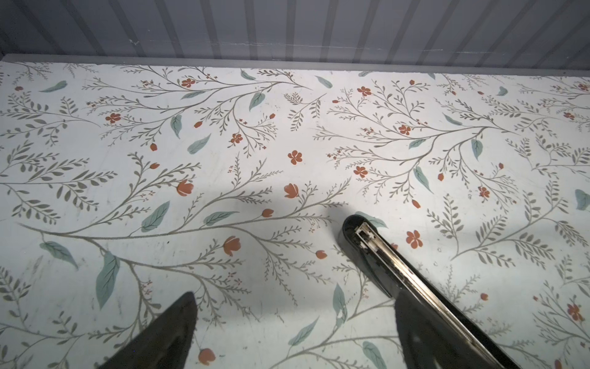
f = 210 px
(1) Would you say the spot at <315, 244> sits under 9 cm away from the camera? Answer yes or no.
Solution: no
